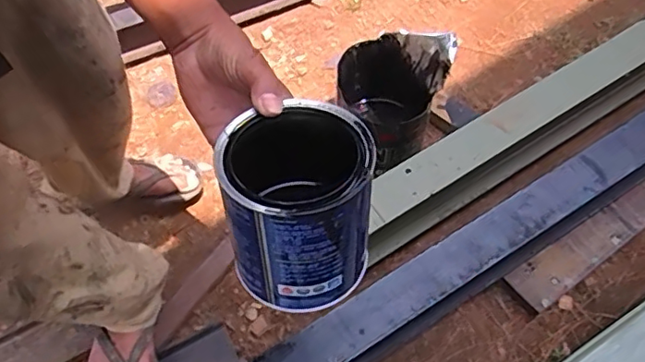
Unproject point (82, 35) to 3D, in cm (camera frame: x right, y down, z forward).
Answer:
(-26.3, -16.0, 63.4)

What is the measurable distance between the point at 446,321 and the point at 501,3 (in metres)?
0.840

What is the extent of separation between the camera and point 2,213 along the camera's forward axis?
2.034 feet

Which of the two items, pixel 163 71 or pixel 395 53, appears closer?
pixel 395 53

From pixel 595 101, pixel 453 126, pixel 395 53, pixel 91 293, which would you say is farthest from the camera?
pixel 595 101

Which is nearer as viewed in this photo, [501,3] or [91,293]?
[91,293]

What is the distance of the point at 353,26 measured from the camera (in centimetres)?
139.0

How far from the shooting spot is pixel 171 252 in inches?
42.11

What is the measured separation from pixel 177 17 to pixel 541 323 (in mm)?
832

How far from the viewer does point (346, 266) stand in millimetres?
428

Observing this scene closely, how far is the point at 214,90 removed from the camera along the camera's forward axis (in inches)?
19.40

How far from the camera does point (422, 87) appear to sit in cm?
103.5

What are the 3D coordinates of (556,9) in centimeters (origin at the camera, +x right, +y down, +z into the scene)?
(57.0, -41.7, 140.4)

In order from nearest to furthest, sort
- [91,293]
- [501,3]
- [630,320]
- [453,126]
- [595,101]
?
[91,293] → [630,320] → [453,126] → [595,101] → [501,3]

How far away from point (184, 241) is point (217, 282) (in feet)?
0.350

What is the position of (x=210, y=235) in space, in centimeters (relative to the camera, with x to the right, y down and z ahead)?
(-21.3, 10.3, 109.6)

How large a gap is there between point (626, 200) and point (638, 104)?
0.744 ft

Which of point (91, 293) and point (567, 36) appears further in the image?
point (567, 36)

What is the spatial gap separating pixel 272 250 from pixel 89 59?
388mm

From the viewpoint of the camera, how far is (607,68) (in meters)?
1.263

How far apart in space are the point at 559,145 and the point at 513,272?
0.344m

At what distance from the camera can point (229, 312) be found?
101.8cm

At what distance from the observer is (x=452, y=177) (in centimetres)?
93.5
